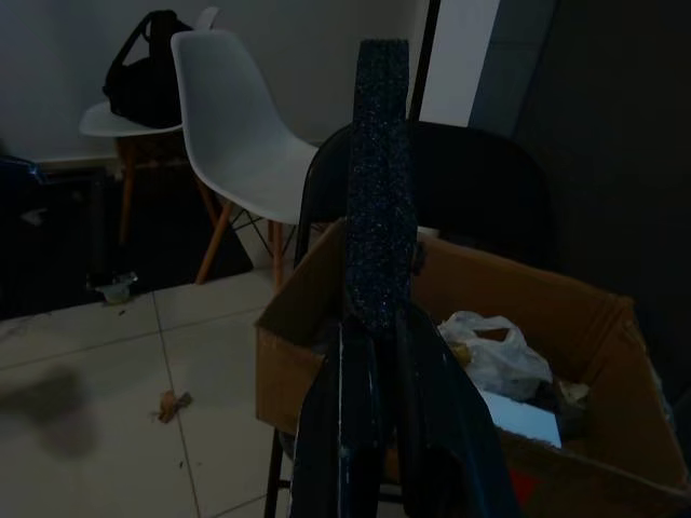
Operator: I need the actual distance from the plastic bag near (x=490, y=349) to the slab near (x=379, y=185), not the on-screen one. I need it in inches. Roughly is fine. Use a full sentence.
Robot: Going straight from the plastic bag near (x=490, y=349) to the slab near (x=379, y=185) covers 20 inches.
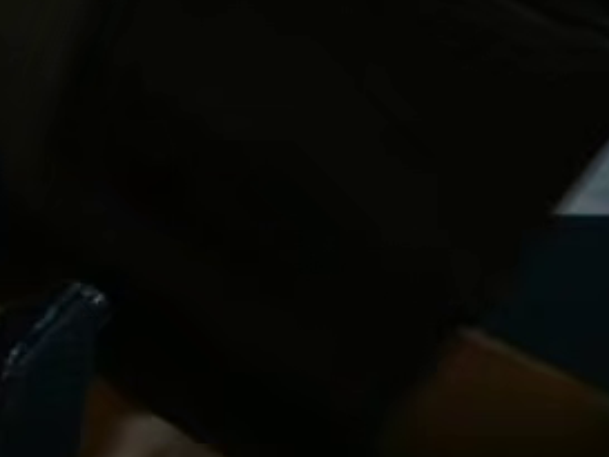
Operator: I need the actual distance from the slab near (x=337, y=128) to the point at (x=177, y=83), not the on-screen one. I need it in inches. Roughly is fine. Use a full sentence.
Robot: Going straight from the slab near (x=337, y=128) to the point at (x=177, y=83) covers 2 inches.
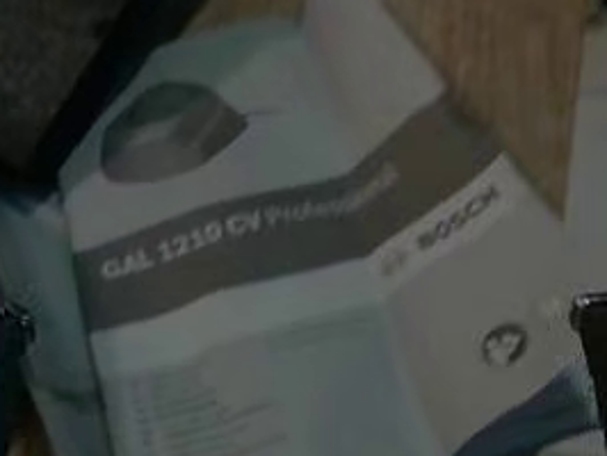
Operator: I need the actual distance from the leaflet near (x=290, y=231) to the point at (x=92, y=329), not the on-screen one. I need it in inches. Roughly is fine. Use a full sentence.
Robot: Going straight from the leaflet near (x=290, y=231) to the point at (x=92, y=329) covers 3 inches.
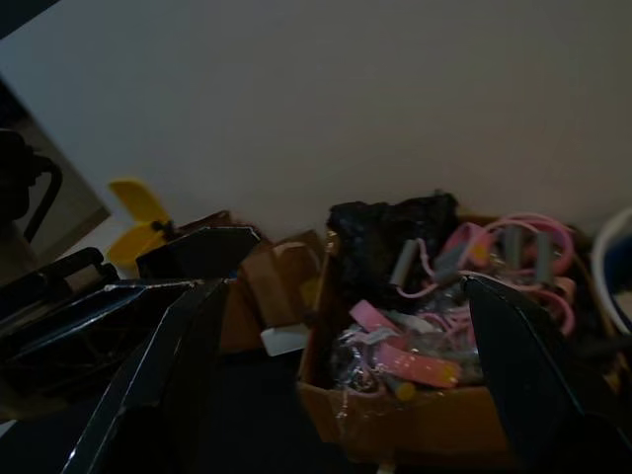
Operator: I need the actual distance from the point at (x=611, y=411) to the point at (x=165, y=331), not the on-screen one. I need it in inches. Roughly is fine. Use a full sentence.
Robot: Going straight from the point at (x=611, y=411) to the point at (x=165, y=331) covers 3 inches.
